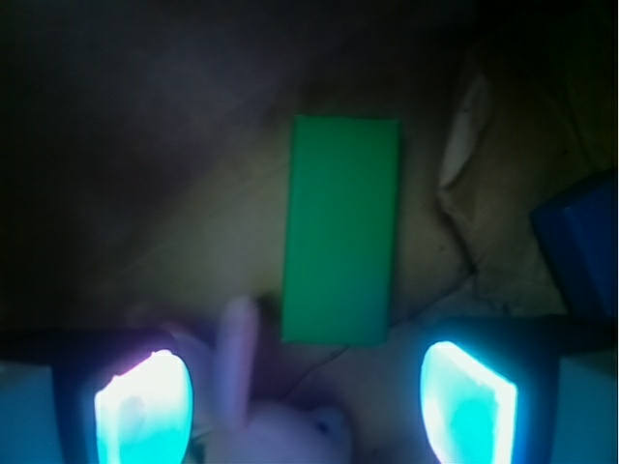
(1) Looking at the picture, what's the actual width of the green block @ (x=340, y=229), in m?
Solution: 0.026 m
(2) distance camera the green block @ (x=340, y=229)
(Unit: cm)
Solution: 7.7 cm
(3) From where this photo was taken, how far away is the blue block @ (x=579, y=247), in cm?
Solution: 7.3 cm
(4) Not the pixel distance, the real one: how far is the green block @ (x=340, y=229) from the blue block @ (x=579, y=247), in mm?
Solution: 59 mm
